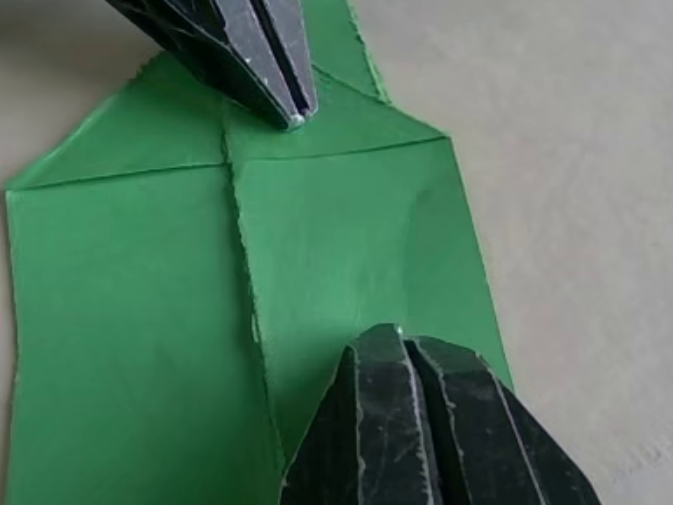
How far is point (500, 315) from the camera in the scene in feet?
0.361

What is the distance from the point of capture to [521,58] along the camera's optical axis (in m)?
0.137

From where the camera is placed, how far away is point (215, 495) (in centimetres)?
9.5

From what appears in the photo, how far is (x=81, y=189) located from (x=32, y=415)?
1.59 inches

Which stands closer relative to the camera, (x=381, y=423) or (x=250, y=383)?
(x=381, y=423)

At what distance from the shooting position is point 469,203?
0.394 feet

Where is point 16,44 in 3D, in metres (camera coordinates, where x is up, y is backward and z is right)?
(0.041, -0.138, -0.064)

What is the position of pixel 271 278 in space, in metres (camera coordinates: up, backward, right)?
(-0.004, -0.112, -0.011)

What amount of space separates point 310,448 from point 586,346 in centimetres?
5.7

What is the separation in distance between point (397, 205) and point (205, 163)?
1.39 inches

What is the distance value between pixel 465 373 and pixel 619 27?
96 millimetres

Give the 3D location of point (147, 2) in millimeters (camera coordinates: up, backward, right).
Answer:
(43, -120, -33)

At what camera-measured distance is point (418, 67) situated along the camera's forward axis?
135mm

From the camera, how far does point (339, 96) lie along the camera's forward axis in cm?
13.2

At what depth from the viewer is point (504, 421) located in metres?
0.070

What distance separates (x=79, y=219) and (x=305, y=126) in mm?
43

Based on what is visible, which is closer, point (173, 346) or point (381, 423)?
point (381, 423)

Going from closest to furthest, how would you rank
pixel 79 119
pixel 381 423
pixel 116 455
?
1. pixel 381 423
2. pixel 116 455
3. pixel 79 119

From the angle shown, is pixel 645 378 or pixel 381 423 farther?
pixel 645 378

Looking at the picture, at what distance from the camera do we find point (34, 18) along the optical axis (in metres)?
0.142

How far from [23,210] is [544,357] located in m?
0.091

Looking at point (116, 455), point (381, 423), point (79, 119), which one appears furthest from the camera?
point (79, 119)

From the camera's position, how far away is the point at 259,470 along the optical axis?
9.7 centimetres
